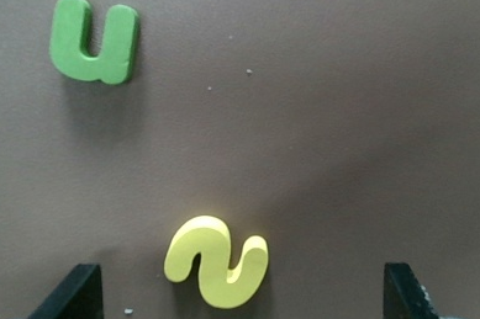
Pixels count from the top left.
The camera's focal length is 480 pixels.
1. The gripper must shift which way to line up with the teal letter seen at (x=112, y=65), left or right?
Left, that's it.
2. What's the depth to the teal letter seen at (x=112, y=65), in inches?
5.6 inches, roughly.
